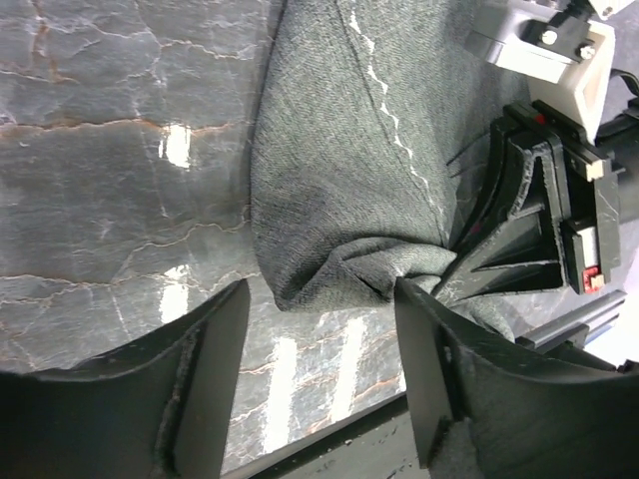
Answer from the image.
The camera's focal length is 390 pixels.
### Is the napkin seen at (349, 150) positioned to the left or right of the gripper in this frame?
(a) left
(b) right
(b) right

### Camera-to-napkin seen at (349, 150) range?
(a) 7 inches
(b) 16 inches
(a) 7 inches

